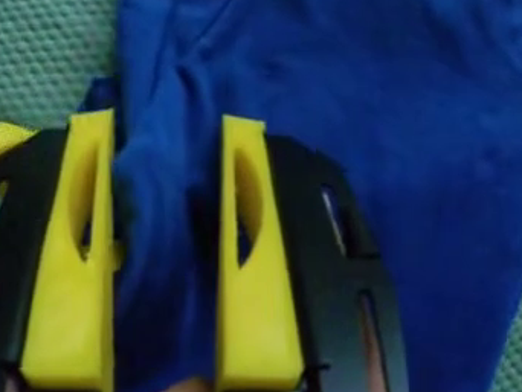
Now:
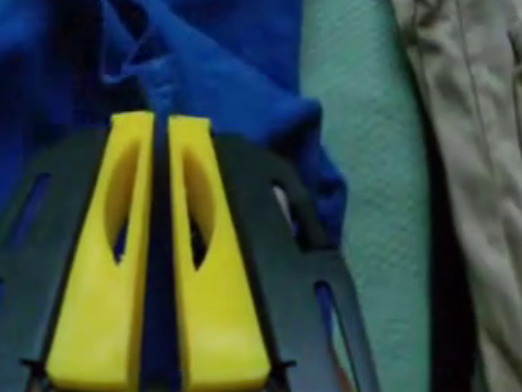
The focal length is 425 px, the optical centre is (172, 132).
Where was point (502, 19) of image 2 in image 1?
out of view
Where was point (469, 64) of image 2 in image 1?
out of view
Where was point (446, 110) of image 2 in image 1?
out of view
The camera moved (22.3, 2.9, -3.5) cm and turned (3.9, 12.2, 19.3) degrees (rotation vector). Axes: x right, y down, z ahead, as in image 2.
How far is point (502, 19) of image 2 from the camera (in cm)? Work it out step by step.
Match in image 1: out of view, so can't triangulate
Depth by eye ≈ 23.0 cm
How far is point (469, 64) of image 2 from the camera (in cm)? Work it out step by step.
Match in image 1: out of view, so can't triangulate
Depth by eye ≈ 22.8 cm
